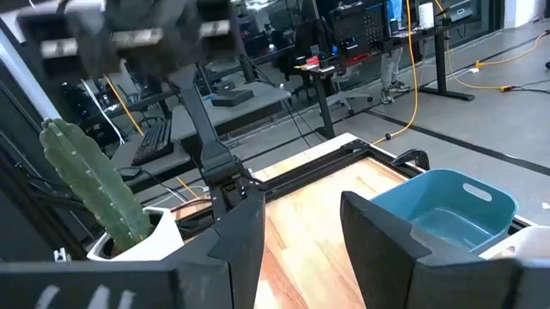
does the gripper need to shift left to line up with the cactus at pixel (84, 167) Yes.
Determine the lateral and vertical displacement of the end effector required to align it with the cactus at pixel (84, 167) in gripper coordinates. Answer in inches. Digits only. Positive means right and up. -12, -4
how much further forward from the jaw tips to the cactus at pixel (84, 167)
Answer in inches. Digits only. 12
